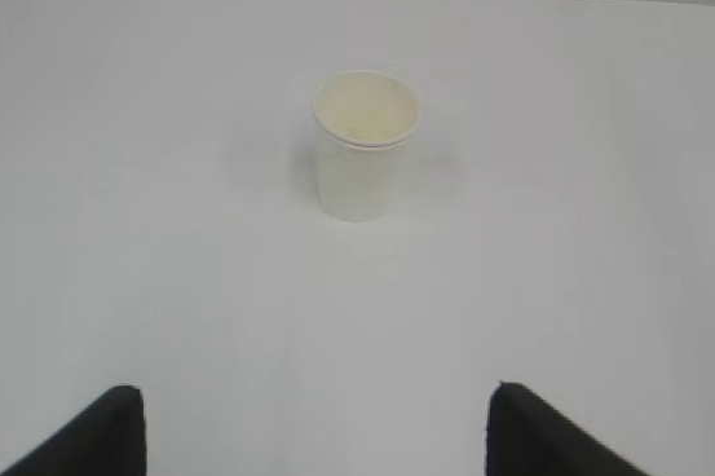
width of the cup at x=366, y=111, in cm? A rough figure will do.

6 centimeters

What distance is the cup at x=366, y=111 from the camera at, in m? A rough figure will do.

0.45 meters

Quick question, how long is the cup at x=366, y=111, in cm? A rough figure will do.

10 centimeters

